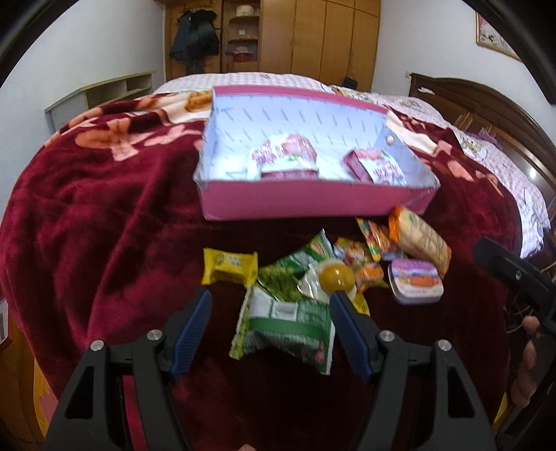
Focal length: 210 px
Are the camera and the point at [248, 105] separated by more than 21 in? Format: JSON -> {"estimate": false}
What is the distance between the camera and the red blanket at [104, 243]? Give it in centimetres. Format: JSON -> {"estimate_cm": 15.6}
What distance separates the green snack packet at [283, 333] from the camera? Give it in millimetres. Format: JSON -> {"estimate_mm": 117}
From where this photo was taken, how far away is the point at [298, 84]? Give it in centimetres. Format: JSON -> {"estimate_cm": 77.5}
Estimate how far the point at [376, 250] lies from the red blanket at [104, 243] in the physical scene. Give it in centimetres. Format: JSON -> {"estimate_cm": 25.6}
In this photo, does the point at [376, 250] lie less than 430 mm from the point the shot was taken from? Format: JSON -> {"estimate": true}
